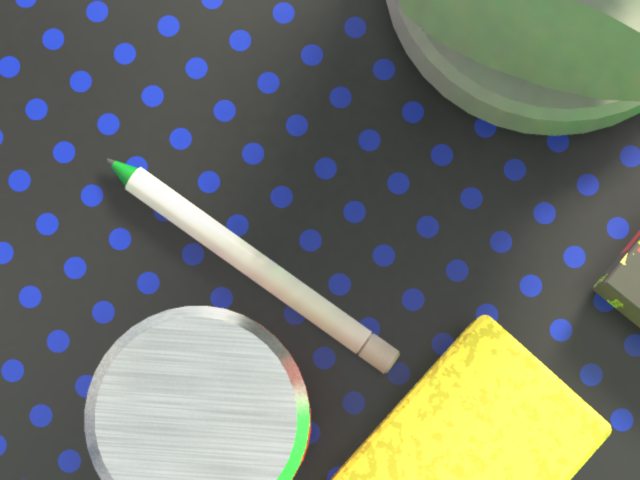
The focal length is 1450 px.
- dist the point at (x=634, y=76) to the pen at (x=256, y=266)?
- 16.7cm
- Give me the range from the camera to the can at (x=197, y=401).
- 47.2cm
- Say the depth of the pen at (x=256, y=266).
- 57.8cm
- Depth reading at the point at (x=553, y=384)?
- 54.5cm
